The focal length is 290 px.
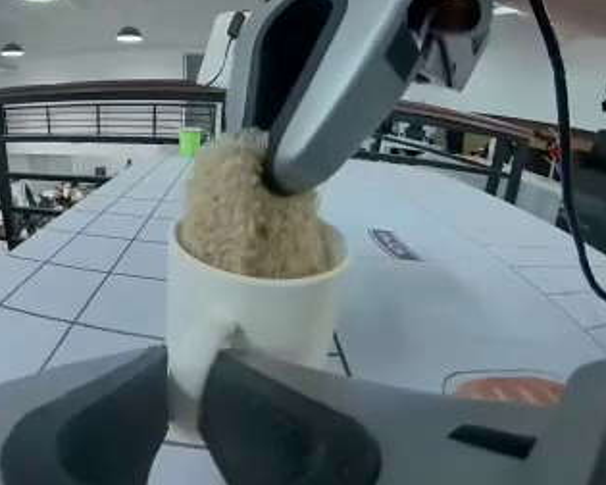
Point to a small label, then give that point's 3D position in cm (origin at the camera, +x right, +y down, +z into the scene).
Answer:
(395, 245), at (12.2, 0.5, 40.9)

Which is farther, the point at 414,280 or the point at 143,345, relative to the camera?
the point at 414,280

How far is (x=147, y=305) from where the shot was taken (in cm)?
20.2

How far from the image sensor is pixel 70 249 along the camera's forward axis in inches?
9.10

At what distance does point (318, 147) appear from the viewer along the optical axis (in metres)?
0.105

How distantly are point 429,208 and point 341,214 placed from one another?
0.778ft

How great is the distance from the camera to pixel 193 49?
5.259 metres

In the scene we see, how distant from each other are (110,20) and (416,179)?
685.2 cm

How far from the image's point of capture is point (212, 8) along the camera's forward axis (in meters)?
4.887

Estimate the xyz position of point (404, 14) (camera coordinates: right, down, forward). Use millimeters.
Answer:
(43, -78, 92)

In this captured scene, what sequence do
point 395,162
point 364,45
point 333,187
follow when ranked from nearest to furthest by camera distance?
point 364,45, point 333,187, point 395,162

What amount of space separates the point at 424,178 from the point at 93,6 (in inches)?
275.52

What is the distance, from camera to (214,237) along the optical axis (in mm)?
102

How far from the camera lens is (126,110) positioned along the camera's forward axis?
5.390m

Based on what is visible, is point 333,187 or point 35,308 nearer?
point 35,308

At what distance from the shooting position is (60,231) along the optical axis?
0.833ft

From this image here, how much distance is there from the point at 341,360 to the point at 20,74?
26.489ft

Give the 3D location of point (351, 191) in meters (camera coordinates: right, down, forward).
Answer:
(0.103, -0.105, 0.643)
